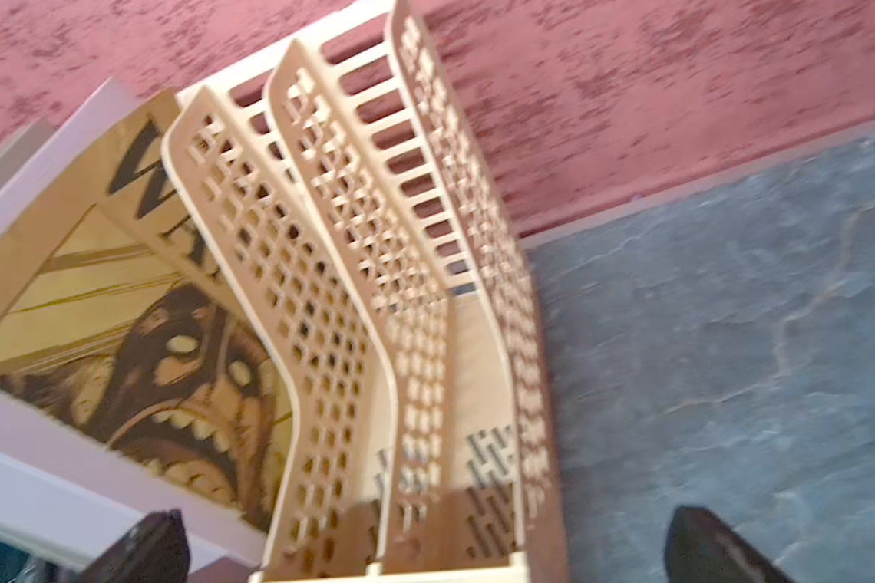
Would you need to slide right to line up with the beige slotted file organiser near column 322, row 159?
No
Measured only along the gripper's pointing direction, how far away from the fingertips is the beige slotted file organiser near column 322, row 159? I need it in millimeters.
298 mm
